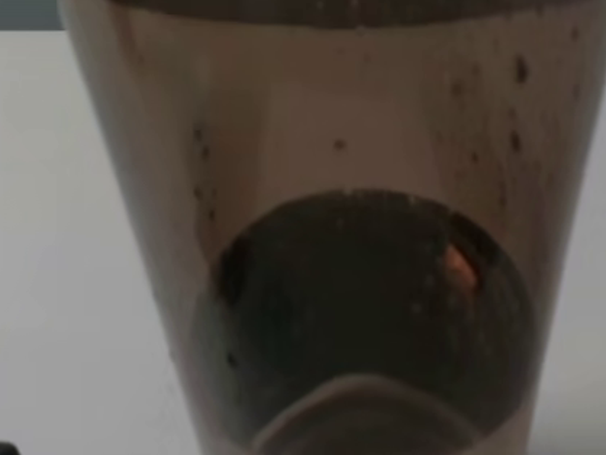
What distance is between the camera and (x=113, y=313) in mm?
272

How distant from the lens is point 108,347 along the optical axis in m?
0.263

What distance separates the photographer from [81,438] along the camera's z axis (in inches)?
9.48

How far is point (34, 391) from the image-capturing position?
25.3cm

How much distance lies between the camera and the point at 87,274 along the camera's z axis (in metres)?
0.284

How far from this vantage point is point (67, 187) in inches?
12.37

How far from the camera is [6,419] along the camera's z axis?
0.247m

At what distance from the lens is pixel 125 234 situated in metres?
0.297

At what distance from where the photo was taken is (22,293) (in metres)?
0.280
